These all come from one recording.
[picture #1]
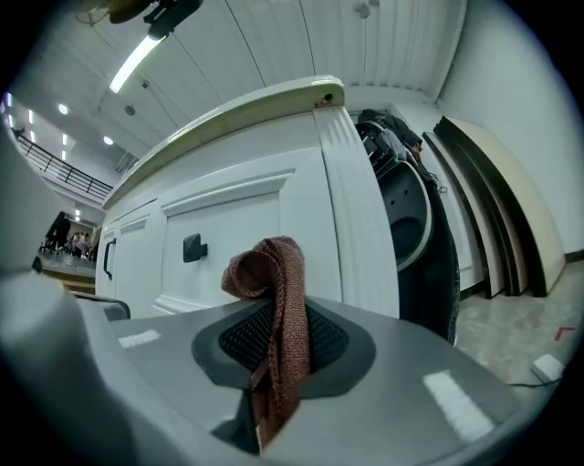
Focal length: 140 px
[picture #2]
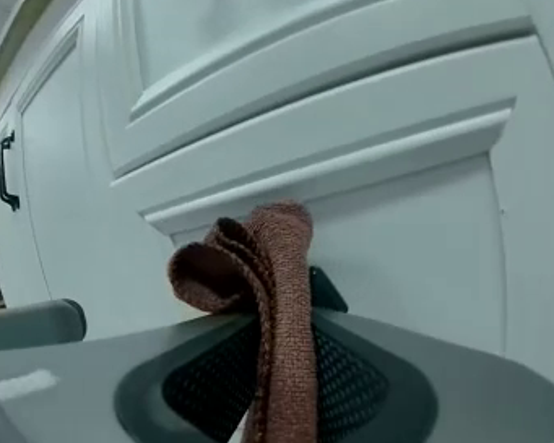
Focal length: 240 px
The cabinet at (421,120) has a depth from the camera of 96 millimeters.
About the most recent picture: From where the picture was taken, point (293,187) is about 125 millimeters away.
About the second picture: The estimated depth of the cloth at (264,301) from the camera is 93 millimeters.
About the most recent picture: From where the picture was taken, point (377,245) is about 120 millimeters away.
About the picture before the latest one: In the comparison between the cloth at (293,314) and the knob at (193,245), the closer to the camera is the cloth.
